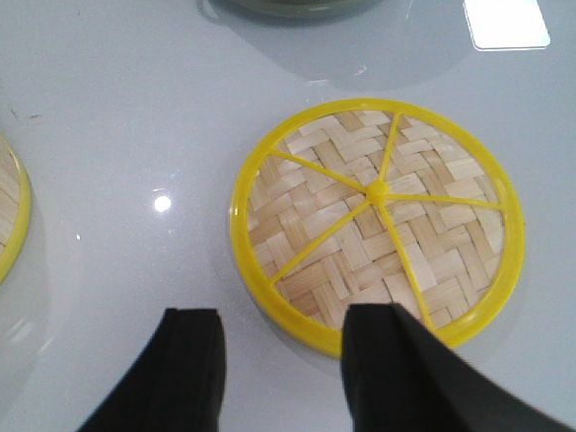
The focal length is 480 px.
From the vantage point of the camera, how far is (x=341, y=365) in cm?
11.6

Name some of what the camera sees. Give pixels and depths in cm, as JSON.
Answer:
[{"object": "lid", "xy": [377, 223], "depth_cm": 34.9}]

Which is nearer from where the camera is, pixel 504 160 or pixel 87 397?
pixel 87 397

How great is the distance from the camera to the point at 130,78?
18.41 inches

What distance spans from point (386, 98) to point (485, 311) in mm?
214

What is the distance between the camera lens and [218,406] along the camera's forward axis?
0.10m

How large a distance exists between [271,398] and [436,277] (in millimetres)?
140

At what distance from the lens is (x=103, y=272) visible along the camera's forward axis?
1.229ft

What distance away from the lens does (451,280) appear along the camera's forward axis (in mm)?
342

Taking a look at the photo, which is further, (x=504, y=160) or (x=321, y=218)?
(x=504, y=160)

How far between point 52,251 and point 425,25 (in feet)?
1.34

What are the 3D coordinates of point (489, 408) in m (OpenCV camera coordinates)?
(0.029, 0.028, 0.073)

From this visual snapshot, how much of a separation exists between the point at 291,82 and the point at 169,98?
4.60 inches

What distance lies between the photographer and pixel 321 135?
40.1 centimetres

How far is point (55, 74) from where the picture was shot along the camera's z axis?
470mm

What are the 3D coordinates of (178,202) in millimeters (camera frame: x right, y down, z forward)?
(-92, -11, 404)

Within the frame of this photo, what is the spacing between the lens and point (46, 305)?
36.3cm

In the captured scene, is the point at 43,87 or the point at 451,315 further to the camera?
the point at 43,87
